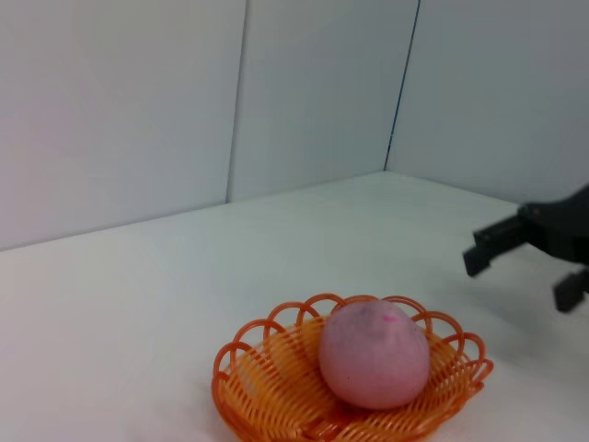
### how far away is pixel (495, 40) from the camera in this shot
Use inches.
31.6in

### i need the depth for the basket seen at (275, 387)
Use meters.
0.312m

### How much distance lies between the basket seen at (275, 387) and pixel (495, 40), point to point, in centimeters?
67.4cm

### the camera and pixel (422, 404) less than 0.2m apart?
nope

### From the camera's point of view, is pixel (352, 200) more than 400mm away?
yep

